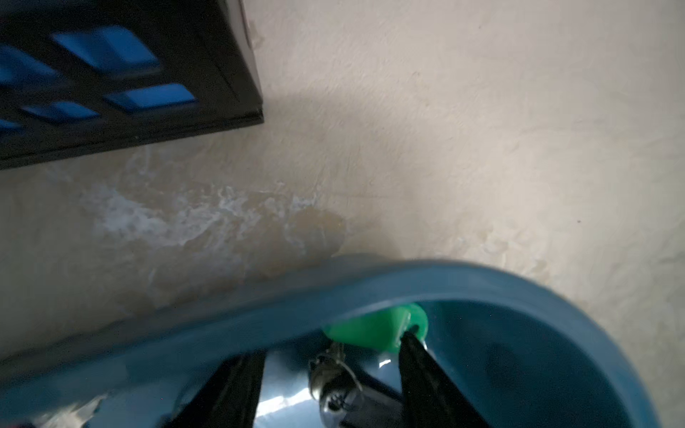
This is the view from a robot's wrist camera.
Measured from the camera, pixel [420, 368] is 78 millimeters away.
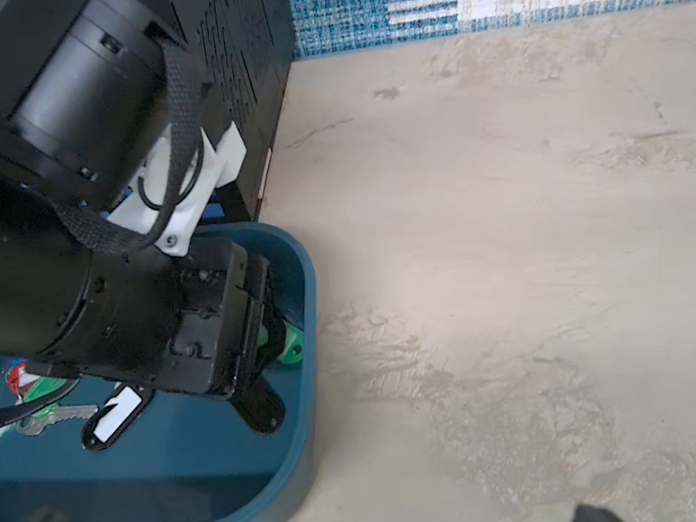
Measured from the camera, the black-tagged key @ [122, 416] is 335 millimeters away.
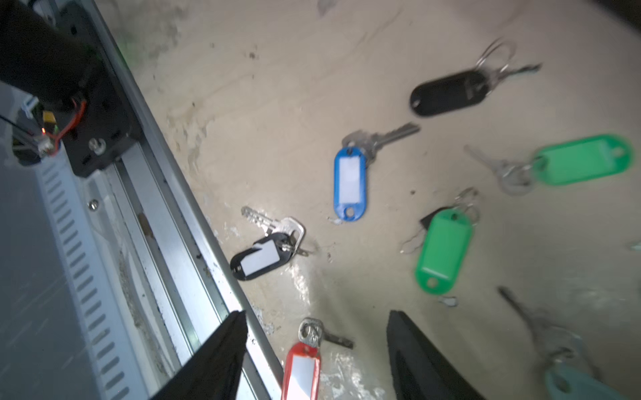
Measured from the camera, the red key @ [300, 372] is 143 millimeters away.
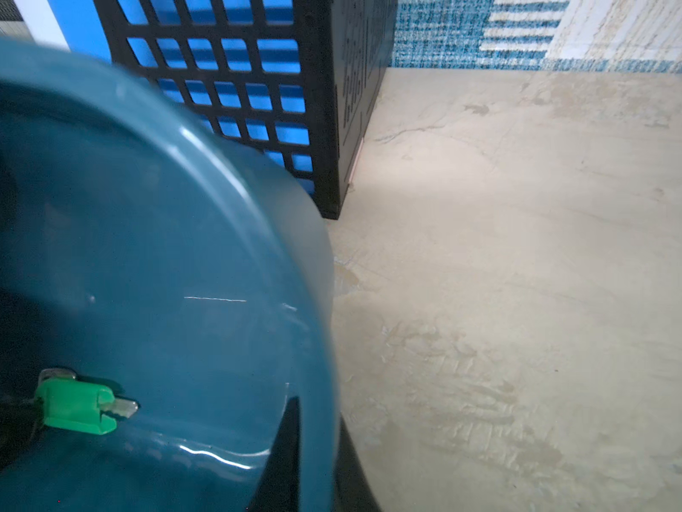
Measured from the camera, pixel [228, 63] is 153 millimeters away.
